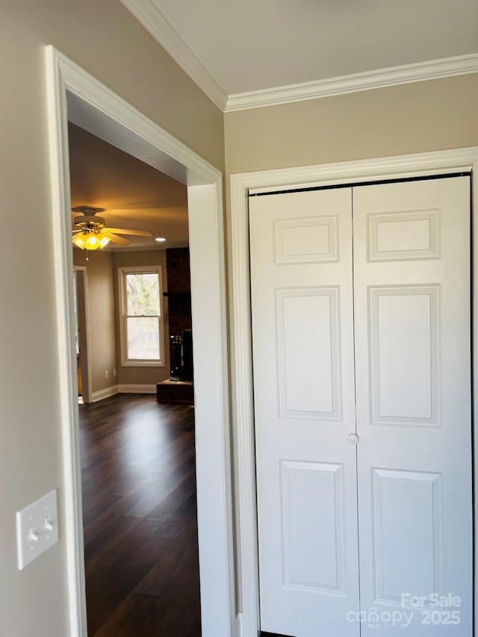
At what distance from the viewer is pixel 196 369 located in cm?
205

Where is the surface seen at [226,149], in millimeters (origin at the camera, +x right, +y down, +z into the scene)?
(-58, -794, 2117)

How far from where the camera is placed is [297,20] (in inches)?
58.3

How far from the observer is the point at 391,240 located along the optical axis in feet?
6.36

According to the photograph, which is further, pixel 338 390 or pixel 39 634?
pixel 338 390

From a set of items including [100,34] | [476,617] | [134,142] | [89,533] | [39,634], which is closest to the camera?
[39,634]

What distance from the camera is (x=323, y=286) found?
6.67ft

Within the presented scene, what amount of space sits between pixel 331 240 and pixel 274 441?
973 millimetres

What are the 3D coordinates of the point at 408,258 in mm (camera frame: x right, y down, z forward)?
(724, -258, 1919)

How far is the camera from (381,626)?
6.60ft

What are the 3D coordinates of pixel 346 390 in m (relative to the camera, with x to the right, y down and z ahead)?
(0.49, 0.32, 2.03)

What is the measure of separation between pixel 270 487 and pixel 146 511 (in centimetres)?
177

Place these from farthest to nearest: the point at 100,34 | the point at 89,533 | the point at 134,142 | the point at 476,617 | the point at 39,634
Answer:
the point at 89,533
the point at 476,617
the point at 134,142
the point at 100,34
the point at 39,634

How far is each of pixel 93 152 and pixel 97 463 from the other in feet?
10.4

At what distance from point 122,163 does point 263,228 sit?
1.47m

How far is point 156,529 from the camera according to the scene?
3.25 metres

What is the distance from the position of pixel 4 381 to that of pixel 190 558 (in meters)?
2.47

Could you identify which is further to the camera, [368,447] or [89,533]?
[89,533]

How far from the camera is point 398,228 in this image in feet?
6.33

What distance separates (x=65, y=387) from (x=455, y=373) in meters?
1.57

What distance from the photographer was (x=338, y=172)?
6.46 ft

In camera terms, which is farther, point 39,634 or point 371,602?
point 371,602

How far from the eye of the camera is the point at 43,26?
979mm
